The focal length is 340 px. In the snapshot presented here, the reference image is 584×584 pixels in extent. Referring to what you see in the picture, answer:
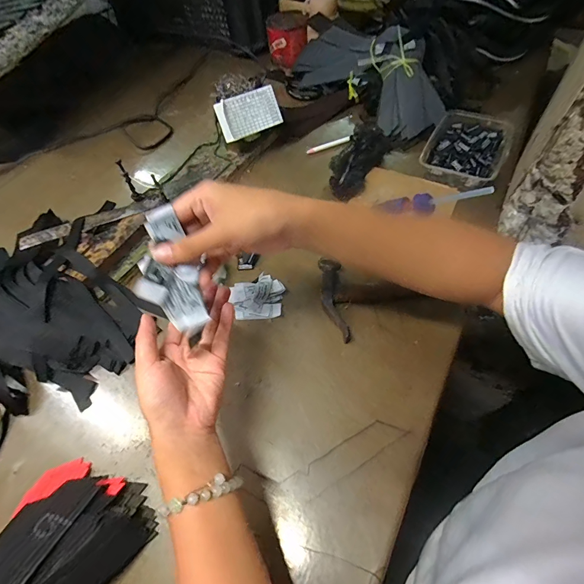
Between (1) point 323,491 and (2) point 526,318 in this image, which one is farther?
(1) point 323,491

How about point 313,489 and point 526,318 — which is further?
point 313,489

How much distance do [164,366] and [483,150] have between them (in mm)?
622

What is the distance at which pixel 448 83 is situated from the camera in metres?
0.689

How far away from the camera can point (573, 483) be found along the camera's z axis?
0.731 ft

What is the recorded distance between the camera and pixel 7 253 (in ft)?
1.913

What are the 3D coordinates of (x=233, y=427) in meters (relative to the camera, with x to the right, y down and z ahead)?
(-0.067, 0.155, 0.395)

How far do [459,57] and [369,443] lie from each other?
0.760m

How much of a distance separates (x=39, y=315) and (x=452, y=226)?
479mm

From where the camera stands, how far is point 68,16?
696 millimetres

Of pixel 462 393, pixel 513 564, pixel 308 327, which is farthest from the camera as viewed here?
pixel 462 393

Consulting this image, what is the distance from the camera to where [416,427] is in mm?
379

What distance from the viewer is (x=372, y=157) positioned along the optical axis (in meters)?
0.586

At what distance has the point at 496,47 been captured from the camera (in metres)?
0.721

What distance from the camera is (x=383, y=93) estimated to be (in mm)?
681

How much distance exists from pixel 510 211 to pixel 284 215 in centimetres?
43.4

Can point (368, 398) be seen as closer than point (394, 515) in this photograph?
No

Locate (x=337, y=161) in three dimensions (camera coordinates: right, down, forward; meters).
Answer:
(0.079, -0.223, 0.592)

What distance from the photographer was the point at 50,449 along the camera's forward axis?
40.2 cm

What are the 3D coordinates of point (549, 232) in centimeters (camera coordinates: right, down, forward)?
(33.1, -7.6, 44.3)

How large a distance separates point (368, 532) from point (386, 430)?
0.098 metres

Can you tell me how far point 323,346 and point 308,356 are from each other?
0.080ft

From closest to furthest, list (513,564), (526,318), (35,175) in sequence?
(513,564), (526,318), (35,175)
